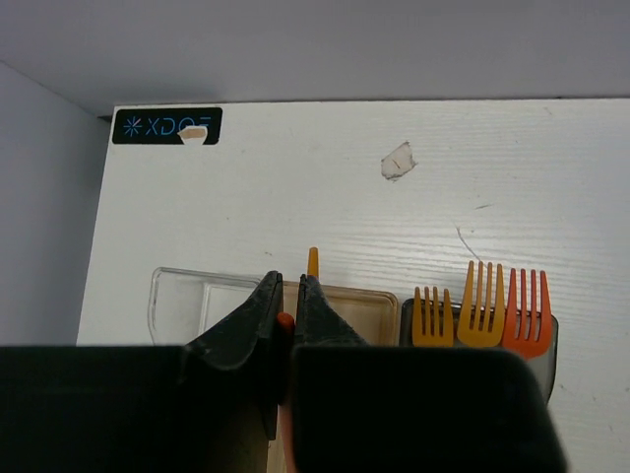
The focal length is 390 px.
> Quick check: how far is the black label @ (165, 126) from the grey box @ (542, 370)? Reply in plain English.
I'd say 34.1 cm.
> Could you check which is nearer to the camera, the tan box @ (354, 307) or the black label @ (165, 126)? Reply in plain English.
Closer: the tan box
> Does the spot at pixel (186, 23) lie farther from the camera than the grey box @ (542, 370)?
Yes
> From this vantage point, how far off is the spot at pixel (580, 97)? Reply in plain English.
Roughly 27.3 cm.
